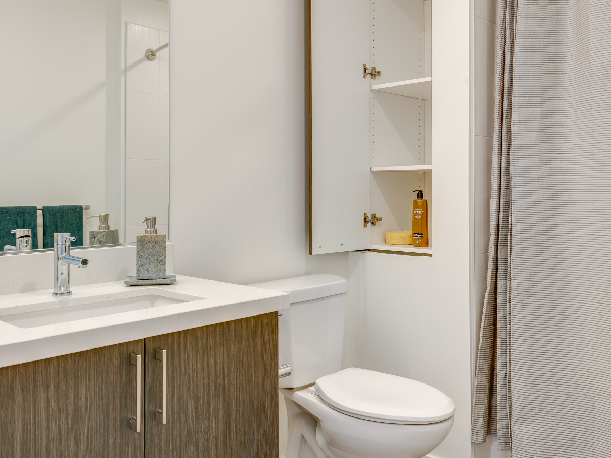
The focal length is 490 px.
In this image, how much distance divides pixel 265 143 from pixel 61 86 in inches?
27.7

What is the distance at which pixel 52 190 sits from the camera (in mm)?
1210

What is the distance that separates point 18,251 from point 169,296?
0.36m

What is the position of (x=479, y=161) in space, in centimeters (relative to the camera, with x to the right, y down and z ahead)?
(59, -23, 165)

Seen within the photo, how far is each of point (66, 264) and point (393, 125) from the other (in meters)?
1.42

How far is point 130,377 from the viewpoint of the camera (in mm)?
892

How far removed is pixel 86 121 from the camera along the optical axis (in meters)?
1.27

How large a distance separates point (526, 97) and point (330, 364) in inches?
42.5

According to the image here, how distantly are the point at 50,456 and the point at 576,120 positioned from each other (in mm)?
1516

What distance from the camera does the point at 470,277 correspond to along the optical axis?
1.63m

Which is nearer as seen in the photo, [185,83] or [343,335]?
[185,83]

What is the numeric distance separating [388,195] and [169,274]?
41.4 inches

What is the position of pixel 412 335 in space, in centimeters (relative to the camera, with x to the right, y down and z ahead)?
(40, 40, 181)

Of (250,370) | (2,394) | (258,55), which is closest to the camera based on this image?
(2,394)

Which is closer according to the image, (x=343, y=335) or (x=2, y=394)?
(x=2, y=394)

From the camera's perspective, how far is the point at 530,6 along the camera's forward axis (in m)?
1.48

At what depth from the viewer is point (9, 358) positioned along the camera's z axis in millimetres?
740

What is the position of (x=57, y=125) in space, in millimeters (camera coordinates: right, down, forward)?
(-614, -255, 1217)

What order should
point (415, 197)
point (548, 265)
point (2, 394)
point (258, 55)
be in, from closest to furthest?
point (2, 394) → point (548, 265) → point (258, 55) → point (415, 197)

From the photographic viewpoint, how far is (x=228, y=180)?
1637mm

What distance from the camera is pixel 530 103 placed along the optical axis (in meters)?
1.49

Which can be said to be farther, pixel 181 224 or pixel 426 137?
pixel 426 137

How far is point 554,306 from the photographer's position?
143 centimetres
